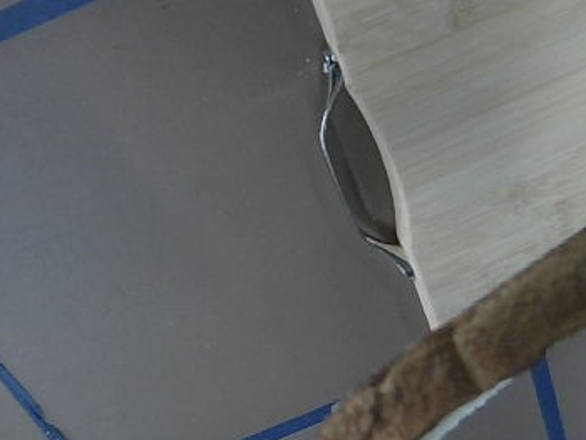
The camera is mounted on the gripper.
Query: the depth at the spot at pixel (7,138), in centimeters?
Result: 30.0
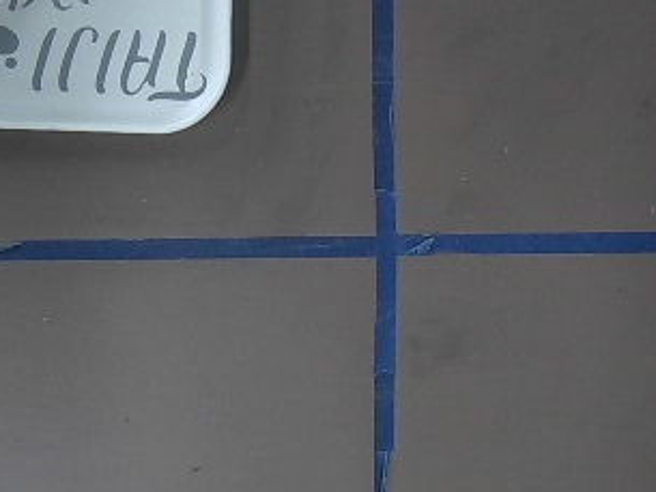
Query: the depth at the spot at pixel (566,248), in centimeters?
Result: 47.8
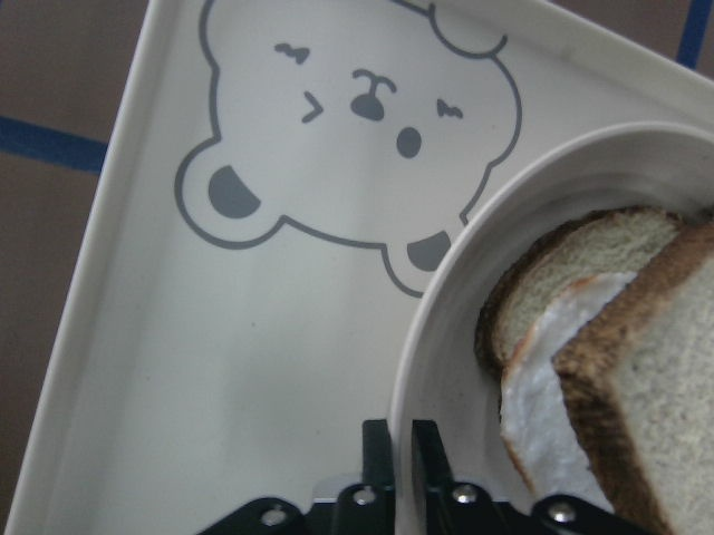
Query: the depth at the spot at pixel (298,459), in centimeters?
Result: 17.6
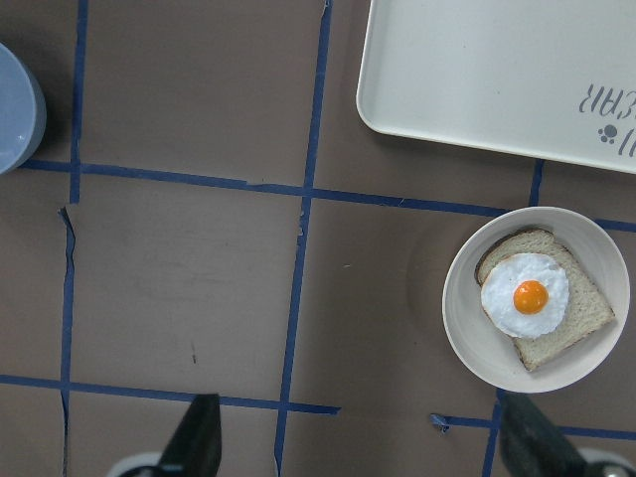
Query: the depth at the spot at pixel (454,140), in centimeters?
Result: 47.8
